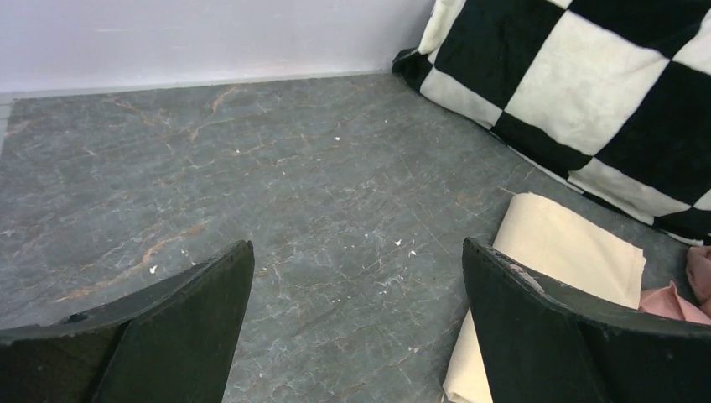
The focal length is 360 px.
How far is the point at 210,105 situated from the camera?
592 mm

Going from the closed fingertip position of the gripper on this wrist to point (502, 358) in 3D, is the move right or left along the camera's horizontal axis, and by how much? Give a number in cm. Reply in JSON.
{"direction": "right", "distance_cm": 4.4}

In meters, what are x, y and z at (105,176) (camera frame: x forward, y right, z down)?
(0.493, -0.351, -0.036)

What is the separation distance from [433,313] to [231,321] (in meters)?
0.381

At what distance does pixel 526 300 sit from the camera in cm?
9.1

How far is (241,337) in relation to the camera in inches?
16.23

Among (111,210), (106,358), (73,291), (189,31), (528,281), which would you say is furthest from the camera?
(189,31)

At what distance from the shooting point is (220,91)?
0.611 meters

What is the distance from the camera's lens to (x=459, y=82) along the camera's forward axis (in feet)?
1.950

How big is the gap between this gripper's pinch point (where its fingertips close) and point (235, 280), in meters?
0.049

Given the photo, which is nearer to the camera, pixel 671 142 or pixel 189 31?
pixel 671 142

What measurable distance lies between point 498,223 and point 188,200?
453 mm

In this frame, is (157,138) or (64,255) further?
(157,138)

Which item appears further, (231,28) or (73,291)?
(231,28)

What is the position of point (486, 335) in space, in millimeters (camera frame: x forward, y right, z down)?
(120, 42, 44)

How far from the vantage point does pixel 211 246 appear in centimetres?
46.4

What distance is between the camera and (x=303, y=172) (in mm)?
548

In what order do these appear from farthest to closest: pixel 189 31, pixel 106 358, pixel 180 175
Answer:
pixel 189 31 → pixel 180 175 → pixel 106 358

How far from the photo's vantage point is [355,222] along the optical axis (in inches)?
20.35

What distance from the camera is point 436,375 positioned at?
0.425m

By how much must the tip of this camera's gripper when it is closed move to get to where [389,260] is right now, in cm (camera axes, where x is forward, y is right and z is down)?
(34.4, 4.0, 6.0)

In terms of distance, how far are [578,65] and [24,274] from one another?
73.4 cm

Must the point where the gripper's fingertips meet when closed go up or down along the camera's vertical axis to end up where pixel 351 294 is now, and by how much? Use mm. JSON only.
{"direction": "down", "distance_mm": 97}

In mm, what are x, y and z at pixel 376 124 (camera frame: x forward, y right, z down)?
(625, 26, -134)

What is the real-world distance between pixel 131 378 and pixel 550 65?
574 millimetres

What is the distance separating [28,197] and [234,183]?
25.2 cm

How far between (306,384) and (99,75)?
565 mm
